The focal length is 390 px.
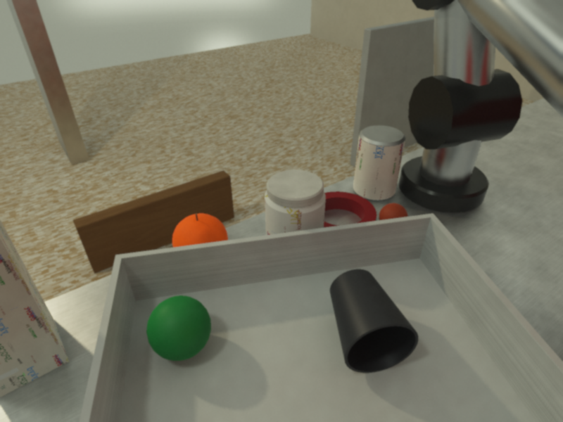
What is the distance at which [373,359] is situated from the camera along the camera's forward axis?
1.363 ft

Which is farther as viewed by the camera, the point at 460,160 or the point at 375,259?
the point at 460,160

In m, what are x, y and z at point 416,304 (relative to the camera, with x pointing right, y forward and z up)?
(0.167, 0.481, -0.116)

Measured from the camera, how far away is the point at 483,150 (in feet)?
2.69

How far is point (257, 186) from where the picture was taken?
2268 mm

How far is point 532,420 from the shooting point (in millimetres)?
367

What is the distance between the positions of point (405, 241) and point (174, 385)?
33.2cm

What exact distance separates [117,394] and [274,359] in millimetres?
158

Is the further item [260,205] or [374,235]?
[260,205]

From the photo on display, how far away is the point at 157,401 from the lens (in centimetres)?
38.5

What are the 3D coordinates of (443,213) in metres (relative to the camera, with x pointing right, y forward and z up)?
(0.265, 0.640, -0.004)

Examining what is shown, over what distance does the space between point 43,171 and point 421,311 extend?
8.458 ft

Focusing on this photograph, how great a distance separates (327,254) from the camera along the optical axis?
1.671ft

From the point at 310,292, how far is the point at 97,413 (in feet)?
0.88

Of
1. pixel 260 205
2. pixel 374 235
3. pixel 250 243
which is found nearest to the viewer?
pixel 250 243

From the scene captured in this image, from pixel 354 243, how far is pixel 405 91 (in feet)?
6.92

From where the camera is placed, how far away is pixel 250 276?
50.4 centimetres

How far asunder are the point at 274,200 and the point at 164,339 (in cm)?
20.5

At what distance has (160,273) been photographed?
472 mm

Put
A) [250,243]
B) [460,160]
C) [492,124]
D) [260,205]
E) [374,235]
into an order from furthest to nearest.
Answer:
1. [260,205]
2. [460,160]
3. [492,124]
4. [374,235]
5. [250,243]

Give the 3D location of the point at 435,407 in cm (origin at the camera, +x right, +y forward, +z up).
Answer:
(14.9, 37.8, -19.0)

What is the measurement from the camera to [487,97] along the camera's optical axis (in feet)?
1.83
